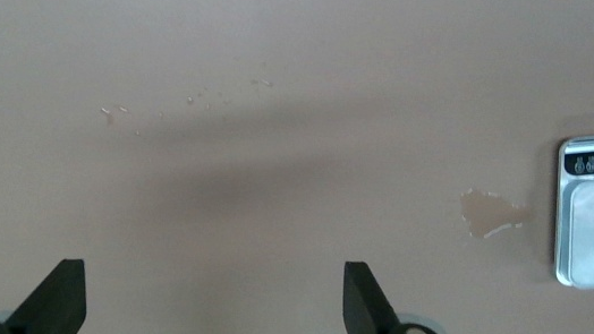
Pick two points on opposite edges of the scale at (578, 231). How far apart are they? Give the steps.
Physical size ≈ 19.5 cm
Opposite edges: (579, 137), (579, 287)
Size in pixels = 287 - 137 = 150 px
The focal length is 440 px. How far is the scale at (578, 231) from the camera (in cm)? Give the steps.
Depth = focal length * physical size / size in pixels = 440 * 19.5 / 150 = 57.2 cm
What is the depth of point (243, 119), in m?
0.55
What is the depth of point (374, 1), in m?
0.53
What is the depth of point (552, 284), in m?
0.60
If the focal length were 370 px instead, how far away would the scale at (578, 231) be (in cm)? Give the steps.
Depth = focal length * physical size / size in pixels = 370 * 19.5 / 150 = 48.1 cm
